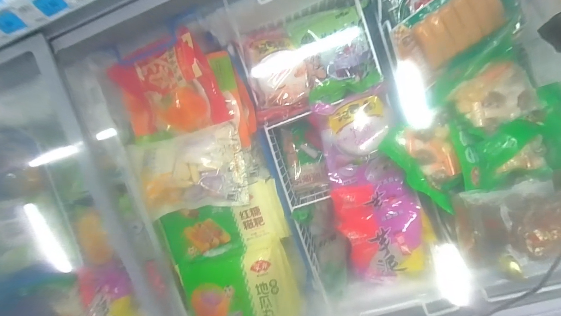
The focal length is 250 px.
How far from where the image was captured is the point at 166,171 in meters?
0.516

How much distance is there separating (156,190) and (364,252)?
451mm

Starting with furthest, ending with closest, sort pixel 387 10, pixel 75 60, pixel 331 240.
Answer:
pixel 331 240 → pixel 387 10 → pixel 75 60

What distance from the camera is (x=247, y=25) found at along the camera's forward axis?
0.563 metres

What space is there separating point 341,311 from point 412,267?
0.185 metres

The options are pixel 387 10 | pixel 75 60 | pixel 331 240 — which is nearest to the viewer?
pixel 75 60

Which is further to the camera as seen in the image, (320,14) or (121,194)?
(320,14)

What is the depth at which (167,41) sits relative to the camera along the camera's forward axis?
0.510 m

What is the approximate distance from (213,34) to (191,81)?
0.112 metres

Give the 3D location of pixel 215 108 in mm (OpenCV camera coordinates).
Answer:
(-133, -102, 518)

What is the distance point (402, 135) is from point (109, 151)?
1.971 ft

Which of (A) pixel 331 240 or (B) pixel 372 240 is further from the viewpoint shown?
(A) pixel 331 240

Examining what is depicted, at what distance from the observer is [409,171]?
49.7cm

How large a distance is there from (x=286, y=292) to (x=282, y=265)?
0.056 meters

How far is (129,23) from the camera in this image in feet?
1.542

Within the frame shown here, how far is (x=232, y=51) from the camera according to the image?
562 millimetres

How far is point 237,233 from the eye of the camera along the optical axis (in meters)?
0.579

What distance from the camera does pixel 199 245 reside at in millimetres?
587

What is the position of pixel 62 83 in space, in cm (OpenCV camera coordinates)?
(-39.1, -13.3, 45.3)

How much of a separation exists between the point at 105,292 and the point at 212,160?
450mm

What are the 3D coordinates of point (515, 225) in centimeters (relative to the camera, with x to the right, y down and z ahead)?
(43.1, 12.4, 46.3)

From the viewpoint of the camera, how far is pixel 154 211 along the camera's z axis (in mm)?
532
